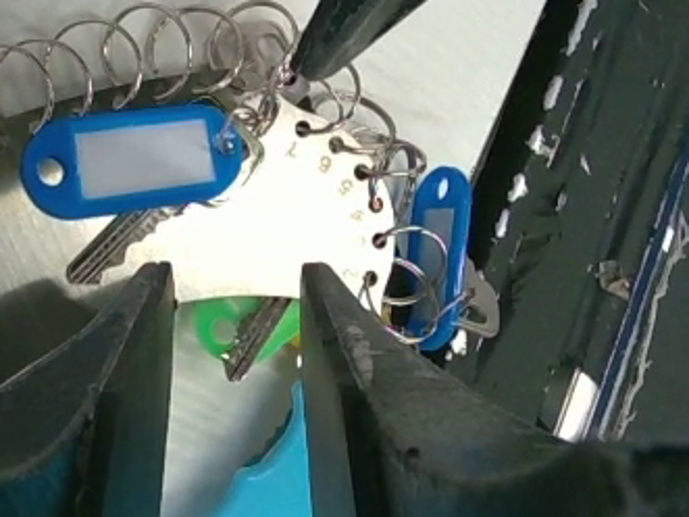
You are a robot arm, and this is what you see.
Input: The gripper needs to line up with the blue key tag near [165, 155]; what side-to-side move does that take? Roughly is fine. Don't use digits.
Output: Left by fifteen millimetres.
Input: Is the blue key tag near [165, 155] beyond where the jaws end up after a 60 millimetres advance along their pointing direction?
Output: No.
